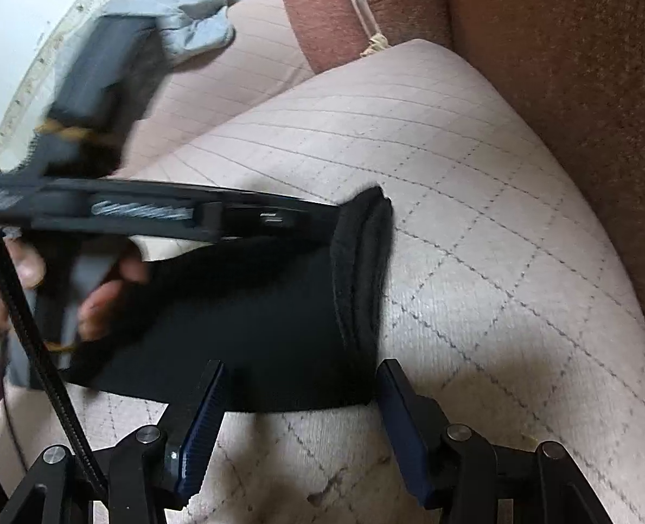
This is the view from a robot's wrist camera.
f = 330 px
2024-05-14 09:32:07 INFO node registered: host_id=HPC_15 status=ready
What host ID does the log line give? HPC_15
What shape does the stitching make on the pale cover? The stitching forms a grid of diamond shapes.
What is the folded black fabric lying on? A pale quilted surface
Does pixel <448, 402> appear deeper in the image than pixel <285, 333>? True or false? False
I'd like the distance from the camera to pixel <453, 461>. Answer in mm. 66 millimetres
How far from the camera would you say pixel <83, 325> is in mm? 134 millimetres
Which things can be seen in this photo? There is a folded black cloth, a pale quilted cover, brown upholstery, a light blue cloth, black gripper jaws, another dark gripper-like device and part of a hand.
